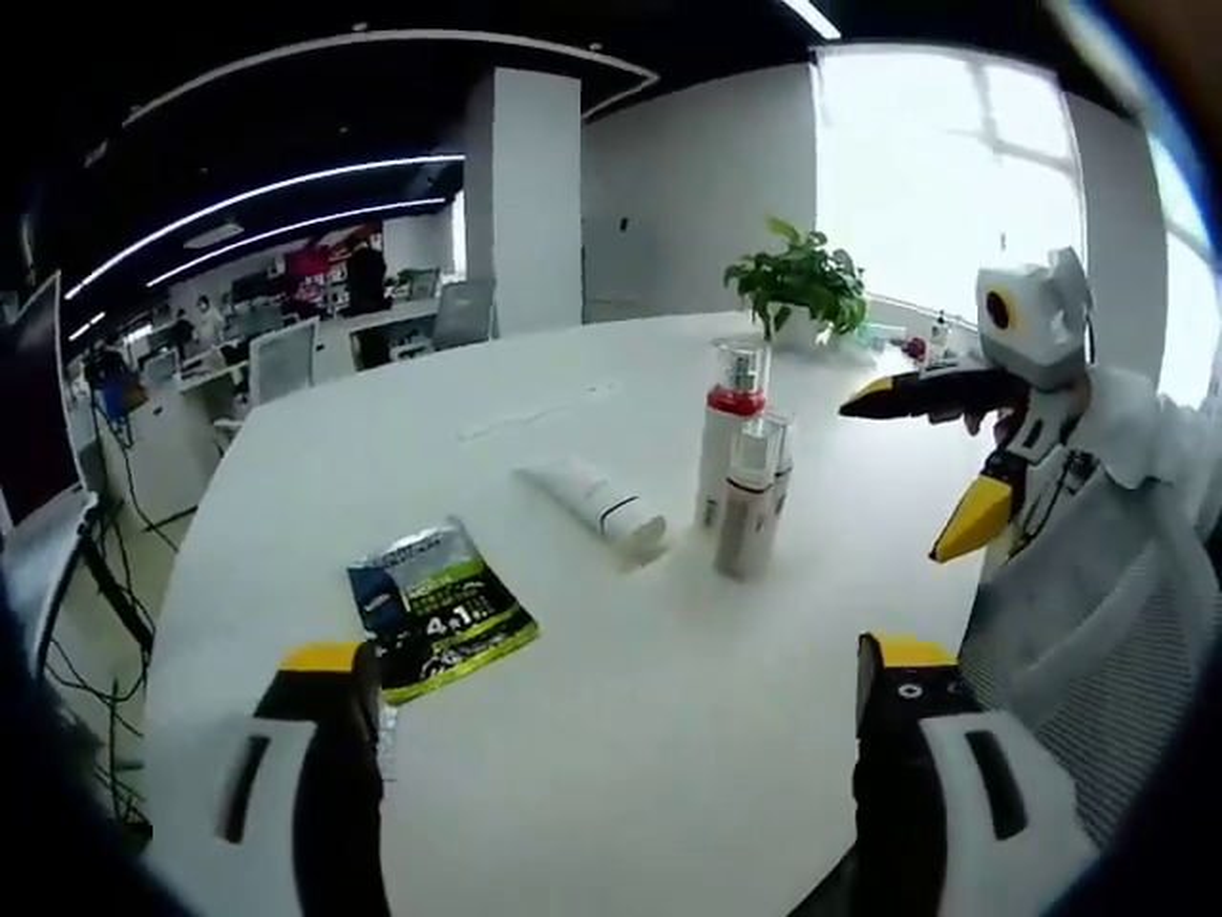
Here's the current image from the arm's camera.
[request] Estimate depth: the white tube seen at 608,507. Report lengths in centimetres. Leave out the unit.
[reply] 33.2
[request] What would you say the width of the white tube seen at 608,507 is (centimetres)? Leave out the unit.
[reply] 4.2
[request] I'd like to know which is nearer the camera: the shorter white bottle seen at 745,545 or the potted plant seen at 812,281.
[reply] shorter white bottle
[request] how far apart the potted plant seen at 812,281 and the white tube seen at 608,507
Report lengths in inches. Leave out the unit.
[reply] 33.6
